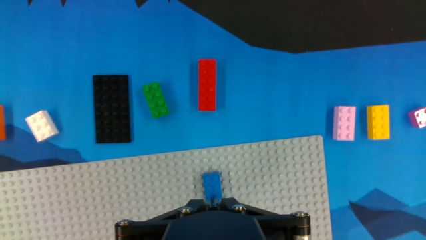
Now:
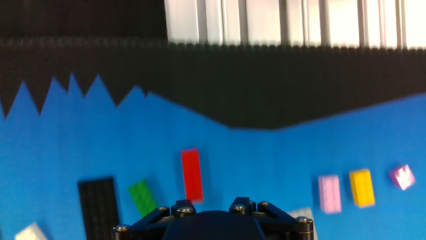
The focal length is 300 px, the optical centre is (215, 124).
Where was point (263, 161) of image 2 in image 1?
[280, 81]
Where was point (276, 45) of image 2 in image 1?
out of view
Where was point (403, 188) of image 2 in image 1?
[421, 129]
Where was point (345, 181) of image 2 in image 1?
[362, 113]
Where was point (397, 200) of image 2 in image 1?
[412, 139]
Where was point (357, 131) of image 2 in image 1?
[380, 64]
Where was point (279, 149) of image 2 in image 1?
[297, 71]
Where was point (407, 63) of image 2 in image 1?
out of view
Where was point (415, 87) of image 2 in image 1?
out of view
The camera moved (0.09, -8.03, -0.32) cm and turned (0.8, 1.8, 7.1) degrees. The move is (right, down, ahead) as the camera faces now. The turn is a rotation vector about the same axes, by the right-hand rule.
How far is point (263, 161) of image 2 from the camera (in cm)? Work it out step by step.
Same point in image 1: (280, 81)
Lens distortion: small
Corrected for the turn = (280, 81) rotated by (-0.8, -1.8, -7.1) degrees = (265, 78)
Shift in y = 78 - 161 = -83 px
Pixels from centre = 78 - 124 = -46 px
Depth = (focal length * move down - pixels from centre * move ahead) / shift = (300 * (-8.03) - (-46) * (-0.32)) / (-83) = (-2409 - 14.72) / (-83) = -2423.72 / (-83) = 29.2 cm
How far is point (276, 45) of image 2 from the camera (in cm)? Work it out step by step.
Same point in image 1: out of view, so can't triangulate
Depth ~ 29.7 cm
